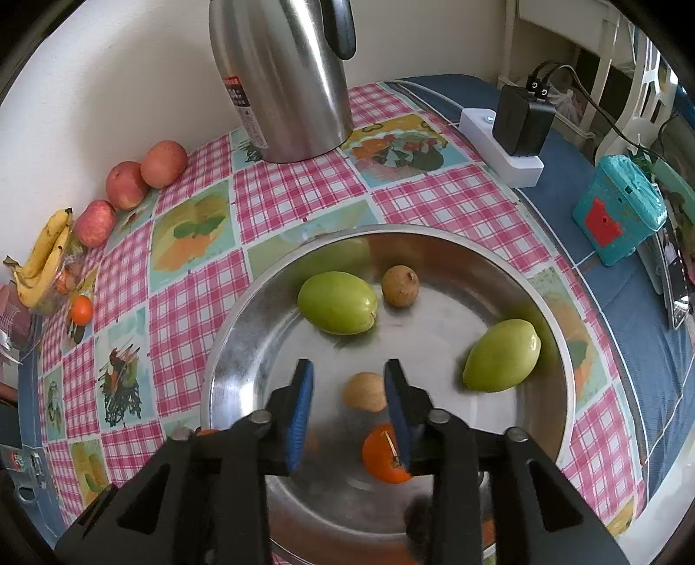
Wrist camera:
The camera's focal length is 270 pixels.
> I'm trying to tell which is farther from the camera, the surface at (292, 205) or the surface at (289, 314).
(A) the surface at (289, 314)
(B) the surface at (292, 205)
B
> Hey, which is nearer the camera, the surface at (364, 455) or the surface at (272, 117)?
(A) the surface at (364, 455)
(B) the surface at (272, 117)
A
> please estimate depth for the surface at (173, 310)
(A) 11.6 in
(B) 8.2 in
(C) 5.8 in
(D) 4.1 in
B
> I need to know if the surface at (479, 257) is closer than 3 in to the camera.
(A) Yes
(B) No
B
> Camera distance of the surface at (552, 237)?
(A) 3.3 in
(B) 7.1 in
B
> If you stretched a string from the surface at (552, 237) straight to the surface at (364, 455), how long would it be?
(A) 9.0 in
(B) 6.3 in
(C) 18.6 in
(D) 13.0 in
A
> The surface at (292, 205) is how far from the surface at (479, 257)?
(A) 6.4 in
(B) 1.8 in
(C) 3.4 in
A
